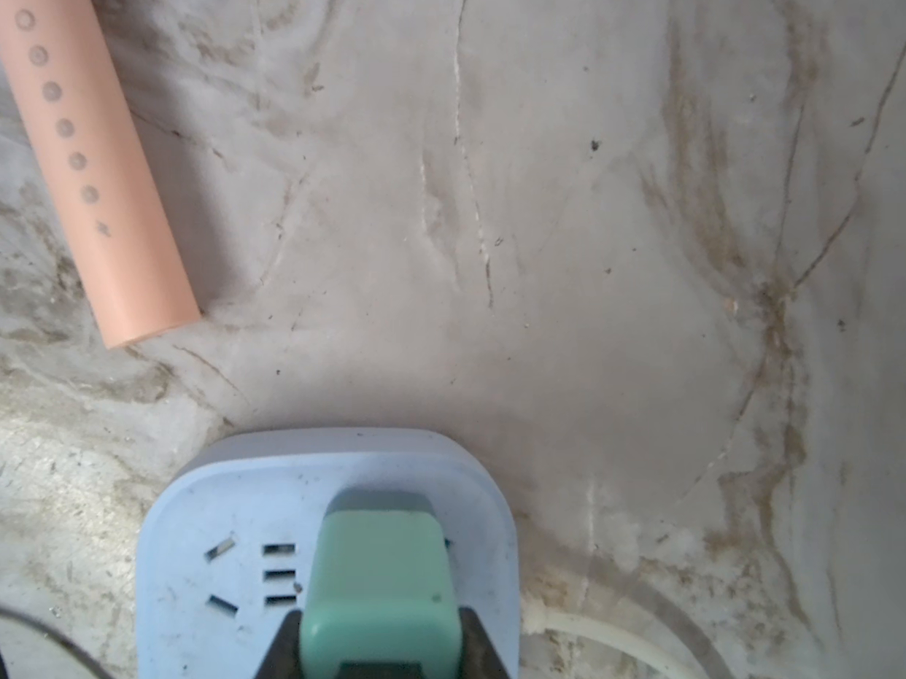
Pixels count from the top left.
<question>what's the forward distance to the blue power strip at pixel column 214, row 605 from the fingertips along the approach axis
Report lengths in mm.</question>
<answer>About 20 mm</answer>
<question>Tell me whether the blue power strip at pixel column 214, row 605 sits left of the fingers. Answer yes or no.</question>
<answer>Yes</answer>
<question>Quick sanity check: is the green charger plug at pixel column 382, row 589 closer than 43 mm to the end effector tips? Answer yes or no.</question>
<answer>Yes</answer>
